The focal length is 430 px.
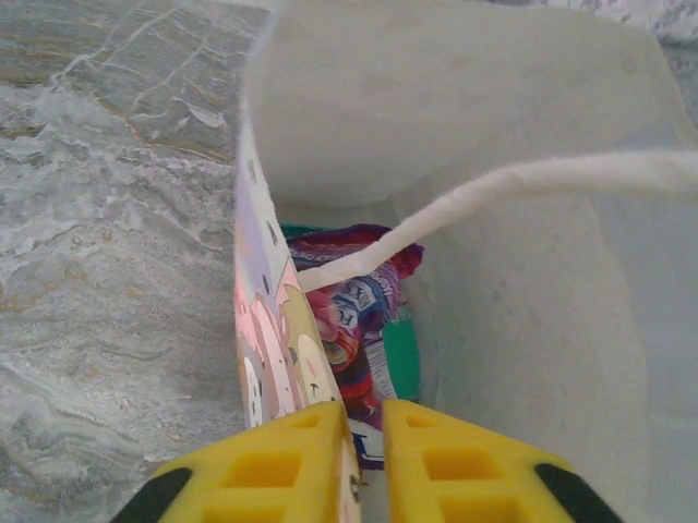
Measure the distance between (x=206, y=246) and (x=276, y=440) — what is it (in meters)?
0.289

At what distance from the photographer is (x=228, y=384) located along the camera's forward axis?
0.332 meters

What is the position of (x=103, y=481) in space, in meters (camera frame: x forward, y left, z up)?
(0.300, 0.178, -0.156)

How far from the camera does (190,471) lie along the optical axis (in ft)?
0.205

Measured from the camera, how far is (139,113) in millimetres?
333

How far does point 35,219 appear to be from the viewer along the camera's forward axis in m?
0.304

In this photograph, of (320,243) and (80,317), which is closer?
(320,243)

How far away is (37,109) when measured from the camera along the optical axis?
0.312 meters

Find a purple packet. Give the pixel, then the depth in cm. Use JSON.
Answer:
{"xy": [350, 315], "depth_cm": 22.6}

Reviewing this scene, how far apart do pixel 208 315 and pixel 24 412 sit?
13.6 centimetres

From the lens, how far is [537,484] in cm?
5.8

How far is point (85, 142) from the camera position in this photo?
12.57 inches

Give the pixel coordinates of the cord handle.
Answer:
[525,186]

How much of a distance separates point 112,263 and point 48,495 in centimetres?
16.4

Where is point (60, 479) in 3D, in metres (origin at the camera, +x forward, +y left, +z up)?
(0.293, 0.203, -0.151)

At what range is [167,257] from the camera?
32.9 centimetres

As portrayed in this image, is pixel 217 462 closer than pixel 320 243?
Yes

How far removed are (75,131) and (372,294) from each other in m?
0.265

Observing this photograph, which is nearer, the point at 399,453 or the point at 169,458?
the point at 399,453
